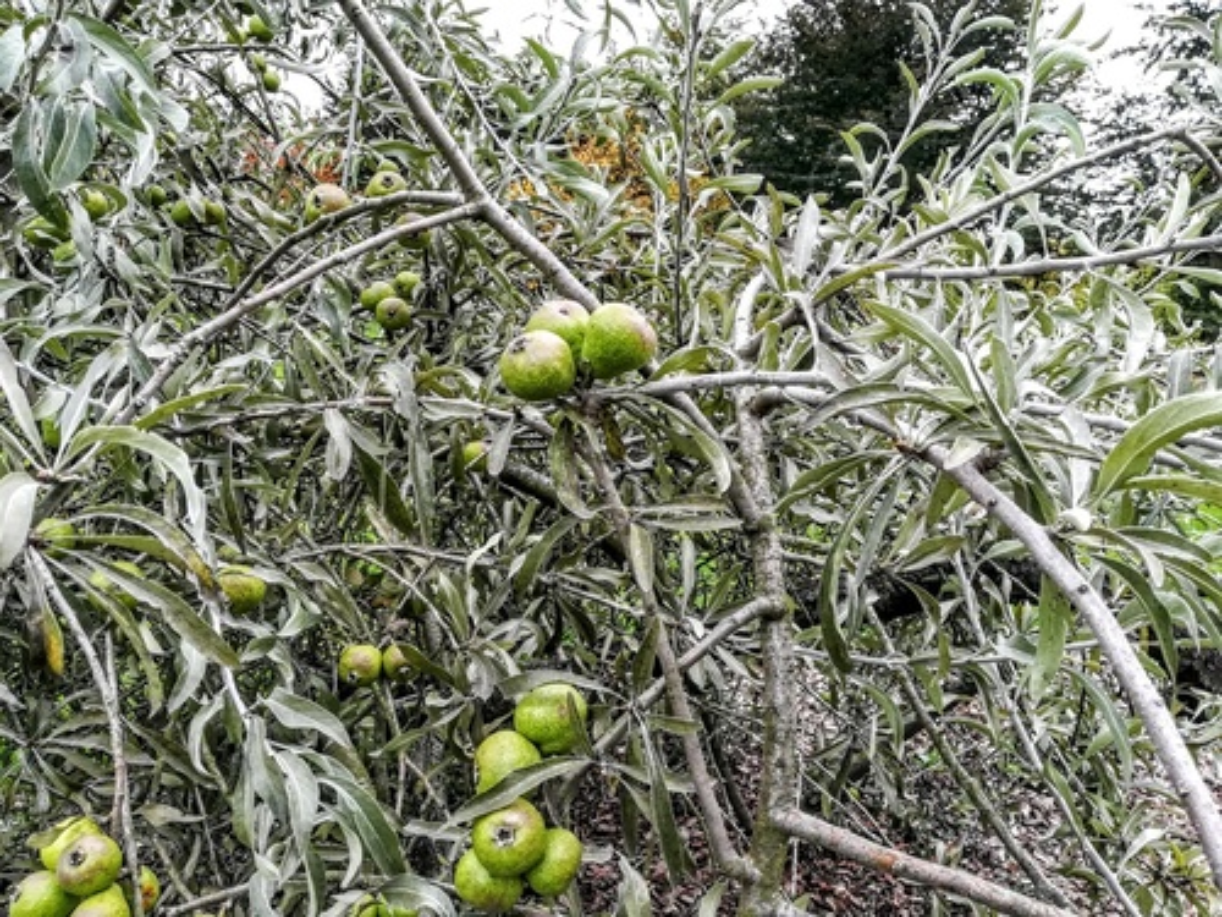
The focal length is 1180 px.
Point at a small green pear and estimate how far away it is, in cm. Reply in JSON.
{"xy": [538, 365], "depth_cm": 45.6}
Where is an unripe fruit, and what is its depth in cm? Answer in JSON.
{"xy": [617, 341], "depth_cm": 46.2}
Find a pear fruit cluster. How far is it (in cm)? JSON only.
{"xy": [575, 348], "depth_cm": 47.9}
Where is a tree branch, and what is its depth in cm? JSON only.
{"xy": [1030, 187], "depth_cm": 54.9}
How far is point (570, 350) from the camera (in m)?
0.474
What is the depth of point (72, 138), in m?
0.422
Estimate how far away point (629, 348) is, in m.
0.463
